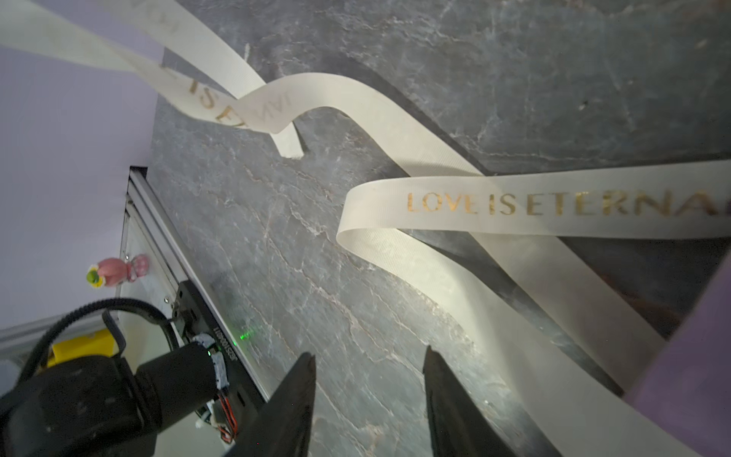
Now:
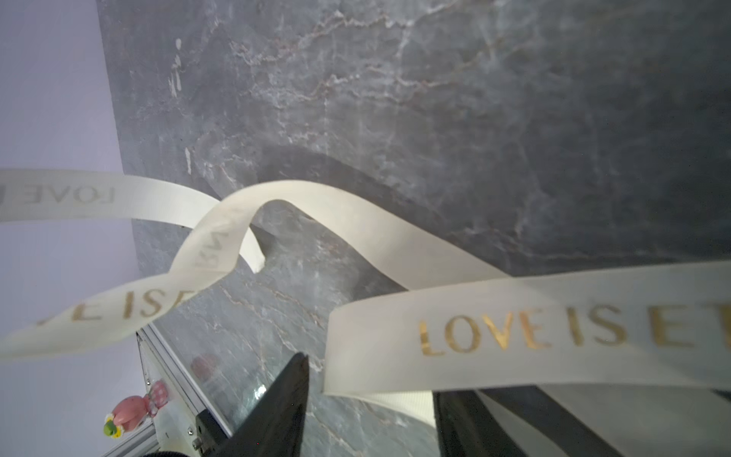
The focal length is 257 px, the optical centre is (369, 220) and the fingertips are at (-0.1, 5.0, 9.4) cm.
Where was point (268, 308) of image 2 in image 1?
[286, 185]
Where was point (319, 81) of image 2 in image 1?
[383, 18]
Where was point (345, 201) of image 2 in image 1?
[378, 102]
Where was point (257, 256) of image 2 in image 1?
[292, 140]
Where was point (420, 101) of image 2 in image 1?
[446, 48]
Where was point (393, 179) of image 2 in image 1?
[415, 96]
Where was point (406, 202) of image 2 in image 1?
[418, 112]
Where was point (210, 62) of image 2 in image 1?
out of view
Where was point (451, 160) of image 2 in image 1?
[453, 89]
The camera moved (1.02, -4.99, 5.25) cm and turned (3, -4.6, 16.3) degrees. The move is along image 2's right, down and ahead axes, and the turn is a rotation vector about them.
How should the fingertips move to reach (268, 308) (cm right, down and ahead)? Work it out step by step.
Match in image 1: (286, 185)
Lens distortion: small, but non-square pixels can throw off triangulation
Depth: about 16.1 cm
Right of the camera: about -6.3 cm
Down from the camera: about 5.2 cm
Offset = (right, down, depth) - fingertips = (-6.3, 5.2, 16.1) - (-0.1, 5.0, 9.4) = (-6.2, 0.2, 6.7) cm
Between the fingers? no
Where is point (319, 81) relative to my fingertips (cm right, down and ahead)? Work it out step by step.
Match in image 1: (383, 18)
Lens distortion: small, but non-square pixels can throw off triangulation
Depth: about 10.3 cm
Right of the camera: about -2.0 cm
Down from the camera: about -5.2 cm
Offset = (right, down, depth) - fingertips = (-2.0, -5.2, 10.3) - (-0.1, 5.0, 9.4) = (-1.9, -10.2, 0.9) cm
Between the fingers? no
